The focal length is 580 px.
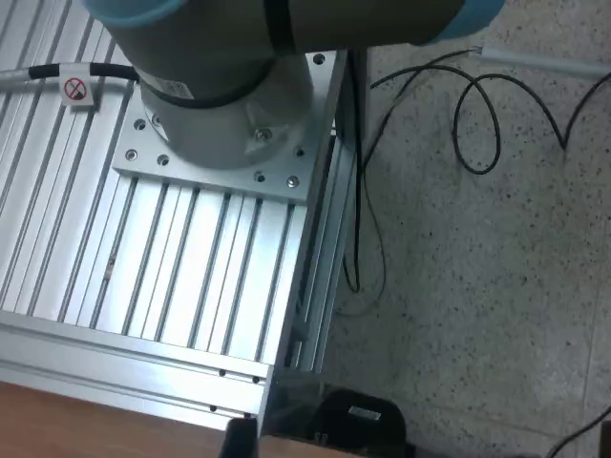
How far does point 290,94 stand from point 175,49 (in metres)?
0.155

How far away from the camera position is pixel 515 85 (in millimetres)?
1354

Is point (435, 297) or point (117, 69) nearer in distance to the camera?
point (117, 69)

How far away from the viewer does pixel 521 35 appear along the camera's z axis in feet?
4.525

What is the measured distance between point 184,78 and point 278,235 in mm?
182

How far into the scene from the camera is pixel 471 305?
1.243m

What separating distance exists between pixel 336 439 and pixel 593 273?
72.6 cm

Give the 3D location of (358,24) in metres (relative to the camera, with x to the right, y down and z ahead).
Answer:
(0.030, -0.116, 0.330)

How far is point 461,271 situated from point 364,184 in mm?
288

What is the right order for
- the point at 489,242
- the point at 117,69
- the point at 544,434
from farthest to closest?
1. the point at 489,242
2. the point at 544,434
3. the point at 117,69

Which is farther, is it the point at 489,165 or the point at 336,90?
the point at 489,165

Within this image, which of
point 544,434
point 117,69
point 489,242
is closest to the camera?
point 117,69

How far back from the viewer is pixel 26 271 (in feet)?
1.760

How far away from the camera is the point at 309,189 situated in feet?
1.682

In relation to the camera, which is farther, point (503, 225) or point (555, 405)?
point (503, 225)

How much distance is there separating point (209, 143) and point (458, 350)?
0.903 meters

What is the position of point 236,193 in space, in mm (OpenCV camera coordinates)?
(-62, -34, 533)

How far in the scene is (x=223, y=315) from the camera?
1.677ft

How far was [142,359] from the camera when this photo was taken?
0.502 meters

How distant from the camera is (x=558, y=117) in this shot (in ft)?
4.361

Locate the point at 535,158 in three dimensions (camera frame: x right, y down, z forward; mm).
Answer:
(513, -160, 1308)

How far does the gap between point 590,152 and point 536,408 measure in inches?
22.40

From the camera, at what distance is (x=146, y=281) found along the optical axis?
0.526 m
